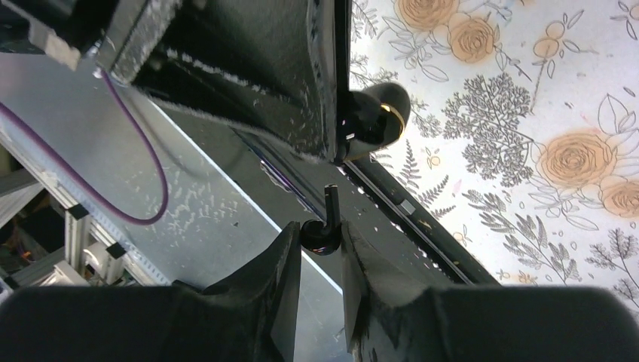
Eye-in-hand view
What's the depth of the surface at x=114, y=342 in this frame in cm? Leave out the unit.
3.0
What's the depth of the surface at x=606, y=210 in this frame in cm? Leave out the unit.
22.1
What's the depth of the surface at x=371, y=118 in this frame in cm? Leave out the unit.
13.0
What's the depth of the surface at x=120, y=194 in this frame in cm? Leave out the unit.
53.8
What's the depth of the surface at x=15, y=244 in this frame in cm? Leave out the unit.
271.3
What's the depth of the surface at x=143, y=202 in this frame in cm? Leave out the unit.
51.3
